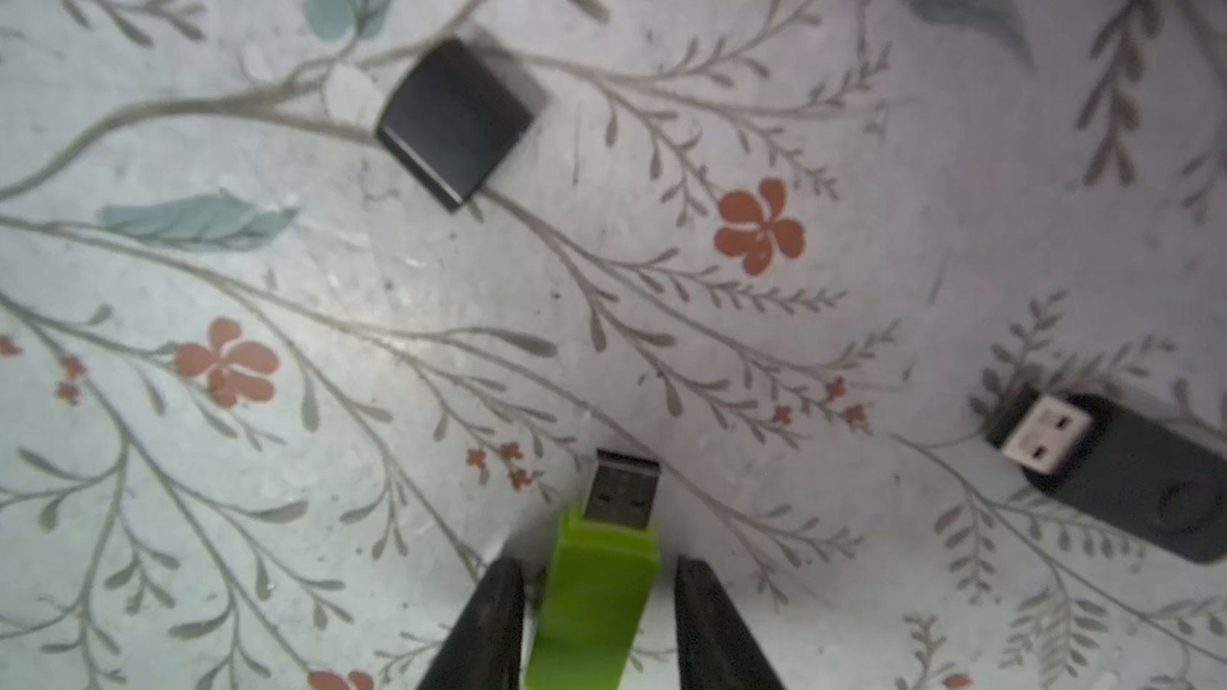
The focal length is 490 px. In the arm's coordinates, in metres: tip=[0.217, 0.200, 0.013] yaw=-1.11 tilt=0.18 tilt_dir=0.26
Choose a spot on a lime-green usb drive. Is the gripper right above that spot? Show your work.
Lime-green usb drive: pixel (591, 612)
Spot straight below the gripper: (602, 591)
Gap right in the picture: about -0.002 m
Gap up in the picture: about 0.002 m
Picture right, in the arm's axes = (cos(yaw), sin(yaw)) = (cos(-1.11), sin(-1.11)) = (0.445, -0.896)
Picture up, in the arm's axes = (-sin(yaw), cos(yaw)) = (0.896, 0.445)
Move = gap right * picture right + gap up * picture up = -0.002 * (0.445, -0.896) + 0.002 * (0.896, 0.445) = (0.001, 0.003) m
New position = tip + move = (0.217, 0.200) + (0.001, 0.003) = (0.218, 0.203) m
Distance to move = sqrt(0.001^2 + 0.003^2) = 0.003 m
Lined up (within 0.02 m)? 0.003 < 0.02, so yes
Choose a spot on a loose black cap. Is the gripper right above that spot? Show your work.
Loose black cap: pixel (455, 121)
Spot straight below the gripper: (602, 591)
Gap right in the picture: about -0.020 m
Gap up in the picture: about 0.080 m
Picture right, in the arm's axes = (cos(yaw), sin(yaw)) = (cos(-1.11), sin(-1.11)) = (0.445, -0.896)
Picture up, in the arm's axes = (-sin(yaw), cos(yaw)) = (0.896, 0.445)
Move = gap right * picture right + gap up * picture up = -0.020 * (0.445, -0.896) + 0.080 * (0.896, 0.445) = (0.063, 0.054) m
New position = tip + move = (0.217, 0.200) + (0.063, 0.054) = (0.280, 0.254) m
Distance to move = sqrt(0.063^2 + 0.054^2) = 0.083 m
Lined up (within 0.02 m)? 0.083 >= 0.02, so no
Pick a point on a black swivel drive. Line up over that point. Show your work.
Black swivel drive: pixel (1134, 473)
Spot straight below the gripper: (602, 591)
Gap right in the picture: about 0.092 m
Gap up in the picture: about 0.027 m
Picture right, in the arm's axes = (cos(yaw), sin(yaw)) = (cos(-1.11), sin(-1.11)) = (0.445, -0.896)
Picture up, in the arm's axes = (-sin(yaw), cos(yaw)) = (0.896, 0.445)
Move = gap right * picture right + gap up * picture up = 0.092 * (0.445, -0.896) + 0.027 * (0.896, 0.445) = (0.065, -0.070) m
New position = tip + move = (0.217, 0.200) + (0.065, -0.070) = (0.282, 0.130) m
Distance to move = sqrt(0.065^2 + (-0.070)^2) = 0.096 m
Already lined up (within 0.02 m)? 0.096 >= 0.02, so no
